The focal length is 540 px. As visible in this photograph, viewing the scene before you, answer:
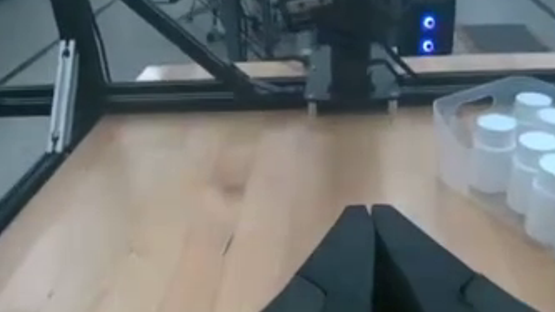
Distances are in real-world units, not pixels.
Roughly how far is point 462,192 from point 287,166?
0.19m

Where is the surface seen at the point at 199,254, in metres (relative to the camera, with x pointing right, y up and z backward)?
(-0.068, -0.087, -0.488)

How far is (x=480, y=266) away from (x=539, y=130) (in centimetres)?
15.4

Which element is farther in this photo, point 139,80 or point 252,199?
point 139,80

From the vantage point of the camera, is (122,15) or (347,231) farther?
(122,15)

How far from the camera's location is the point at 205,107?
29.65 inches

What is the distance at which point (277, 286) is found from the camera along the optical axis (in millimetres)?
445

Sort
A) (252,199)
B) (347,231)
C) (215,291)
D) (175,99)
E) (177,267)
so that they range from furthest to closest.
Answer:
1. (175,99)
2. (252,199)
3. (177,267)
4. (215,291)
5. (347,231)

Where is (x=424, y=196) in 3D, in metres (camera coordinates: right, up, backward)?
(0.147, -0.040, -0.535)

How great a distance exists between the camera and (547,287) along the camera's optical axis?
0.41m

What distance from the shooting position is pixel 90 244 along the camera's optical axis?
515 mm

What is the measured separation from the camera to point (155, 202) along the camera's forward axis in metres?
0.57

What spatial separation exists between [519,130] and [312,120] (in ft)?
0.88

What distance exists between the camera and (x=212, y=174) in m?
0.60

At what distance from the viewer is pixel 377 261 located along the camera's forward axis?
8.4cm

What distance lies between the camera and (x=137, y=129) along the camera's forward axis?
72.4 cm

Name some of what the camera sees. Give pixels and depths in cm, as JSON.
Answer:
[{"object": "basket", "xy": [450, 124], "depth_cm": 53.0}]

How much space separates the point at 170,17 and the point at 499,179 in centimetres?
44.9
